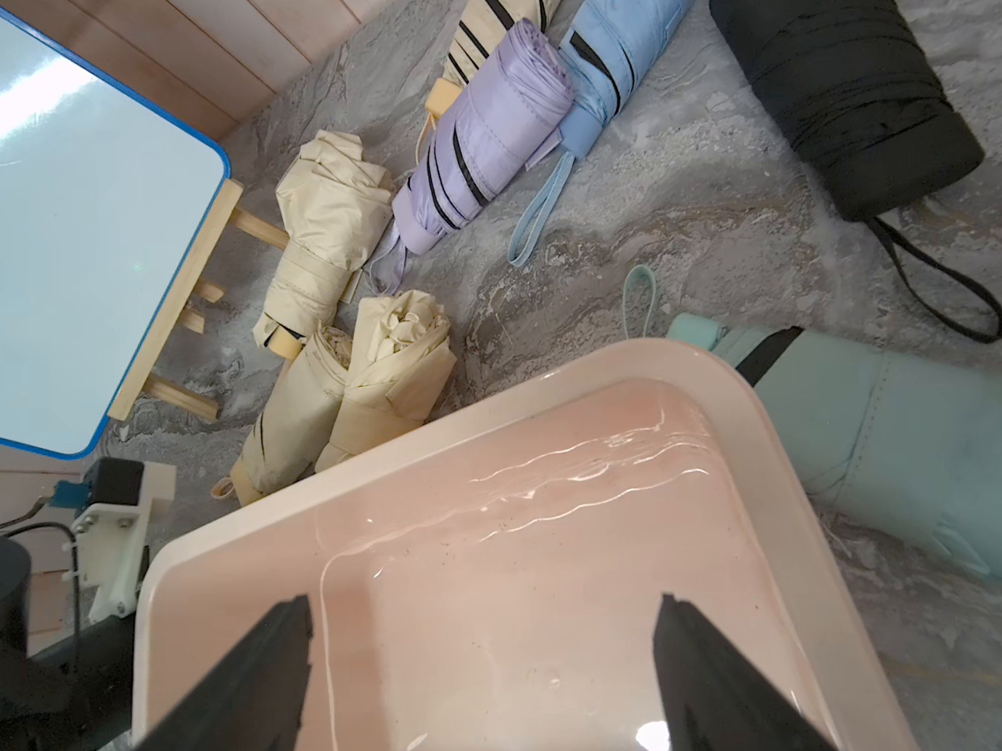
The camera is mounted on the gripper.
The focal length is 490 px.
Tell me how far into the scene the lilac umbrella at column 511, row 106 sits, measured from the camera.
30.0 centimeters

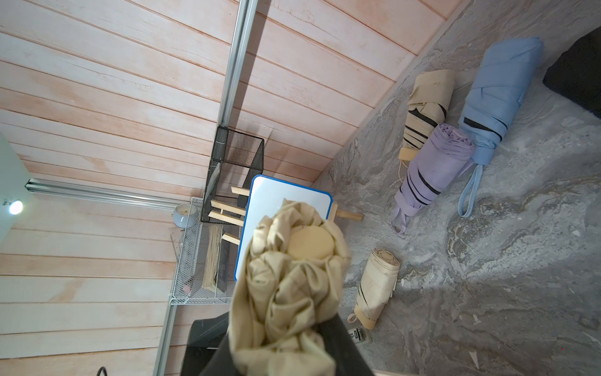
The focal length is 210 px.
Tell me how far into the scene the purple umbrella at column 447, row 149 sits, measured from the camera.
31.2 centimeters

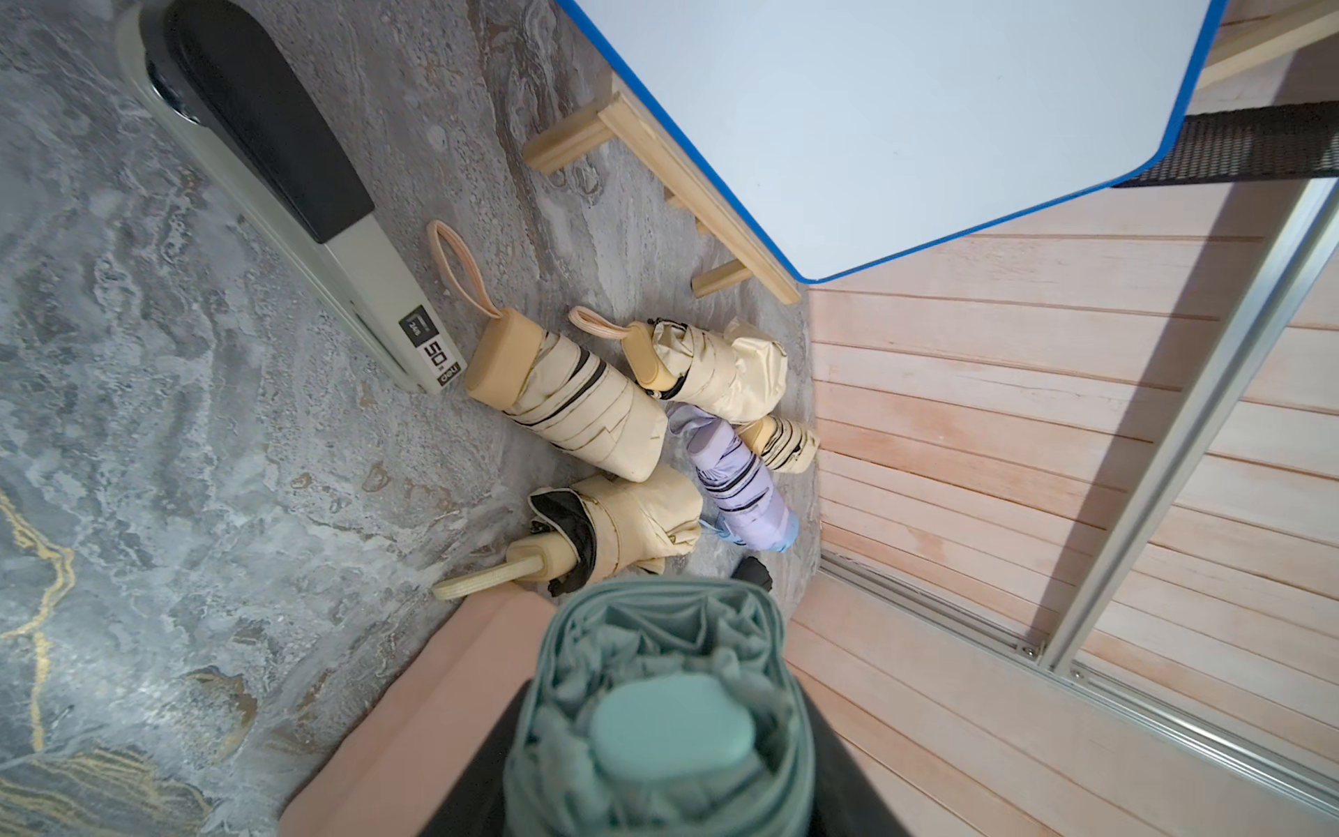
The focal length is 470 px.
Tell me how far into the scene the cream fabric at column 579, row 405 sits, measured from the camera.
30.2 centimeters

